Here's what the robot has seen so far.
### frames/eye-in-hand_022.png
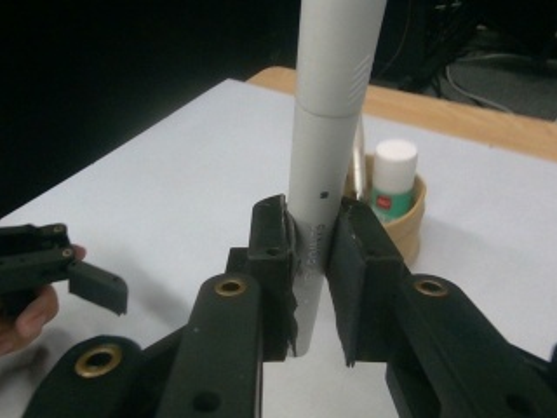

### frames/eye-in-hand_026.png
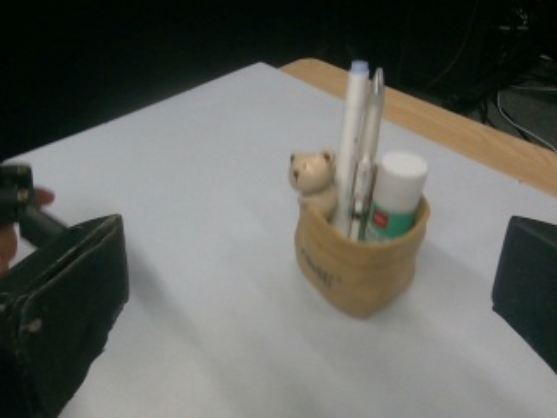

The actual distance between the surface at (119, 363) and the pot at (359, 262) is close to 16.9 centimetres.
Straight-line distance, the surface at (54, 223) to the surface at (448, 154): 34.7 centimetres.
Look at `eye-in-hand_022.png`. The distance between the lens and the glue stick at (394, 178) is 23.4 centimetres.
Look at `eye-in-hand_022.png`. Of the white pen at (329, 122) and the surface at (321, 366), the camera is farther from the surface at (321, 366).
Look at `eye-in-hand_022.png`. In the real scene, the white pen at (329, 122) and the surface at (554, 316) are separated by 25.8 centimetres, point to point.
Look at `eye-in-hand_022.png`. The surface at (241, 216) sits 36.9 centimetres from the camera.
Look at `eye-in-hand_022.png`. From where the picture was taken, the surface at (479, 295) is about 26.9 centimetres away.
